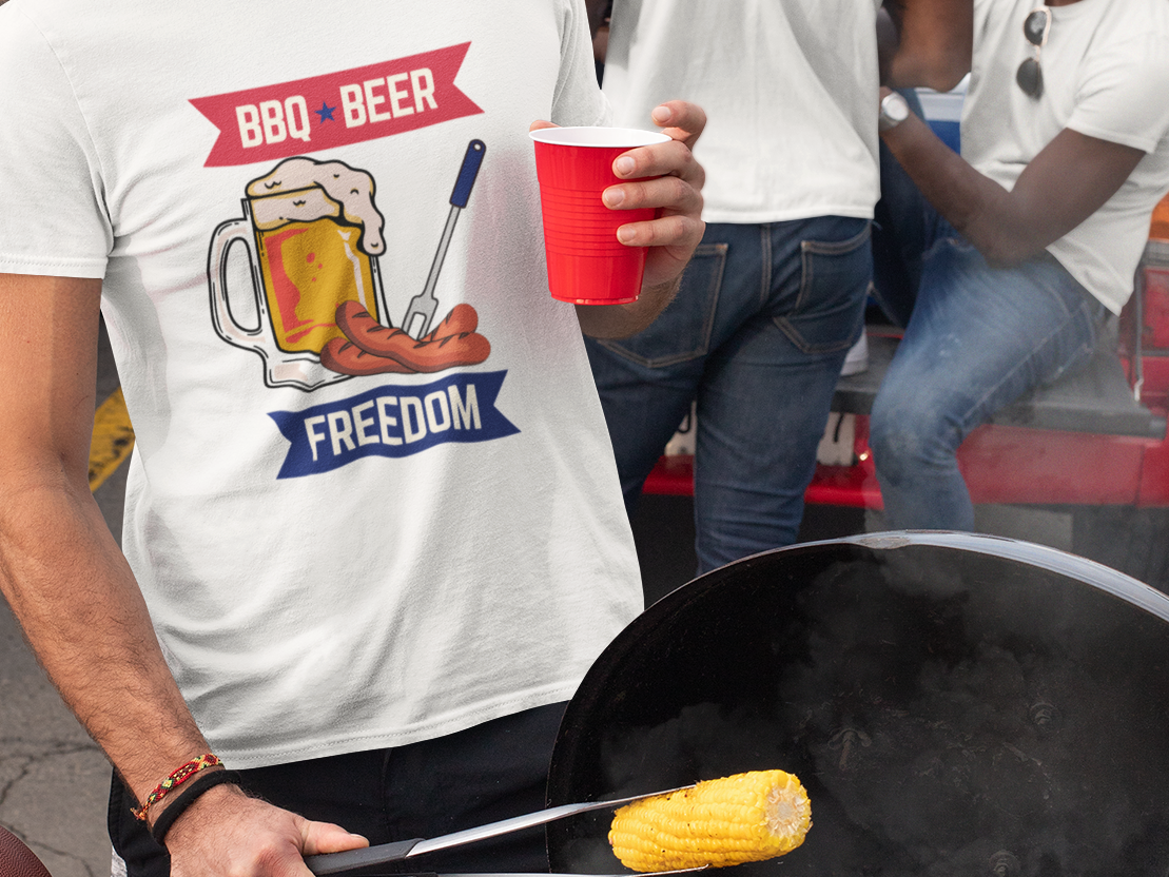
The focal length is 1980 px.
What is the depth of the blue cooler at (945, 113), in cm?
541.0
